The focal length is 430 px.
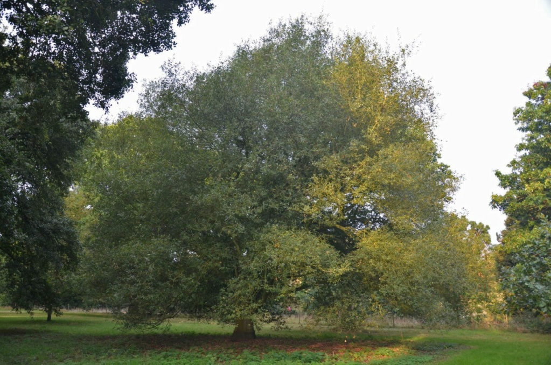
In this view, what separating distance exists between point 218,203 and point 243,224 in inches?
60.5

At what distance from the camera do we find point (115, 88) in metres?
13.1

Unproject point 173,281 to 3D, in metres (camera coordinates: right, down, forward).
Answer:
(-3.83, 3.72, 16.30)

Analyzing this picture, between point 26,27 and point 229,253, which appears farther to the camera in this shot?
point 229,253

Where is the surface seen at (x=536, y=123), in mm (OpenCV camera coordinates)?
(16141, -3685, 26812)

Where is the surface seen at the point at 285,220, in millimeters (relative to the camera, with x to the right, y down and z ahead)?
(409, 1541, 17328)

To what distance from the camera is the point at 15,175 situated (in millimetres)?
16328

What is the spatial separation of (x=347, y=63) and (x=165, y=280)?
11757 millimetres

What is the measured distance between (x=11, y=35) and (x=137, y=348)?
12008 mm

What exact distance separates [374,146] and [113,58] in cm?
1043

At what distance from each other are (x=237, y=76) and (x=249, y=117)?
1831 millimetres

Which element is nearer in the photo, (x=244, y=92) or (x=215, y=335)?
(x=244, y=92)

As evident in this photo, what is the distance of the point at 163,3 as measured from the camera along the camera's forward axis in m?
12.7

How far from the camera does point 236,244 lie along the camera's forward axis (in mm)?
16859

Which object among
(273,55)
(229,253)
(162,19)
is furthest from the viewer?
(273,55)

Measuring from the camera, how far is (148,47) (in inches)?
519

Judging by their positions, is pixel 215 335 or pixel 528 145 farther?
pixel 528 145

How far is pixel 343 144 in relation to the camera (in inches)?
723

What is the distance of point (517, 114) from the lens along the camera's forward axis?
2830 centimetres

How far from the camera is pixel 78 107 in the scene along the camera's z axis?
502 inches

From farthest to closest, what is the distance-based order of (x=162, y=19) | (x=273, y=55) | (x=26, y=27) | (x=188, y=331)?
(x=188, y=331) > (x=273, y=55) > (x=162, y=19) > (x=26, y=27)

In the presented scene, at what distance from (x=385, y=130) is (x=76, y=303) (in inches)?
1028

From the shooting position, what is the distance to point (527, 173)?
26.2 meters
